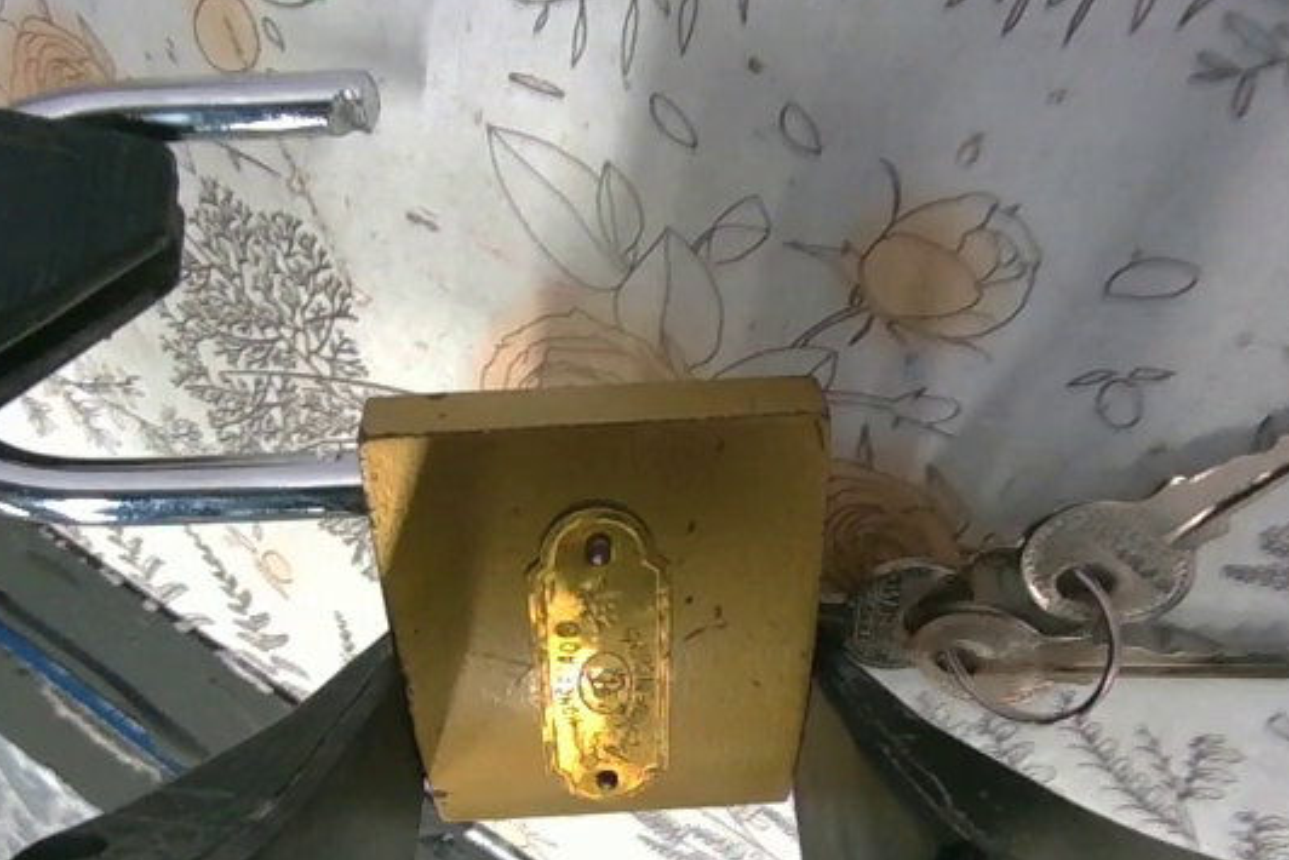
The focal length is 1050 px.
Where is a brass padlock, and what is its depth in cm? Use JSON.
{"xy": [597, 514], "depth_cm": 11.3}
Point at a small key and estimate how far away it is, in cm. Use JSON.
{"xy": [1125, 539], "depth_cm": 11.9}
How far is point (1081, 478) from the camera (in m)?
0.119
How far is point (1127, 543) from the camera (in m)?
0.119
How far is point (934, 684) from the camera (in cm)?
14.2
